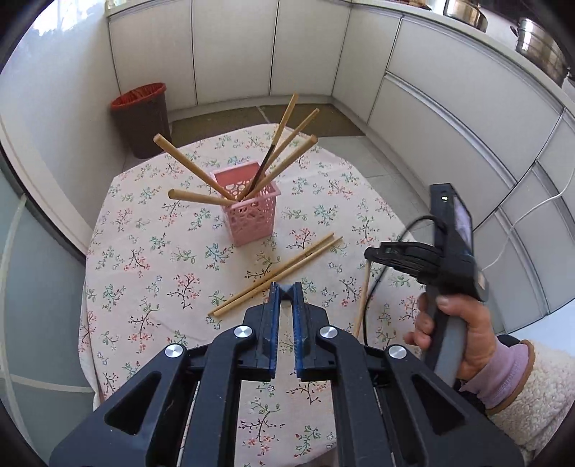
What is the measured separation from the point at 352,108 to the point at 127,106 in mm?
1113

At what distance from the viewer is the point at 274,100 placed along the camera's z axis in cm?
112.2

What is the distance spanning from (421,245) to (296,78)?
122.5 centimetres

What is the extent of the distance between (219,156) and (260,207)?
23.7 centimetres

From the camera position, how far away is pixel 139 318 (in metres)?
0.260

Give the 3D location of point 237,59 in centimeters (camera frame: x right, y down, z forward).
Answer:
(-25.0, -86.8, 81.2)

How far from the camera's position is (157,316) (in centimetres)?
26.7

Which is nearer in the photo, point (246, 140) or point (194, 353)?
point (194, 353)

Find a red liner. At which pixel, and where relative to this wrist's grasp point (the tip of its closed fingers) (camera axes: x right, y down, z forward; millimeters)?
[141, 95], offset (-682, -687, 573)

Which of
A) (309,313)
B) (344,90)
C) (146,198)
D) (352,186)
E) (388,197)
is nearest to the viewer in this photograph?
(309,313)

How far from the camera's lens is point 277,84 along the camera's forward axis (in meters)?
1.025

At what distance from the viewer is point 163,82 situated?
2.488 ft

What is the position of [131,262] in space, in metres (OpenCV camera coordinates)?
(-0.265, 0.045, 0.305)

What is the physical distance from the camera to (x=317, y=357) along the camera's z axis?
0.216 ft

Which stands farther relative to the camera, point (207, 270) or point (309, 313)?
point (207, 270)

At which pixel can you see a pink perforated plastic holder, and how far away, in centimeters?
(251, 212), 29.0 centimeters

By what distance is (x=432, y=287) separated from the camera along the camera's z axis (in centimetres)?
17.6

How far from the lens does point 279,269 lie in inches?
12.83

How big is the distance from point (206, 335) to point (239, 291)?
80 mm
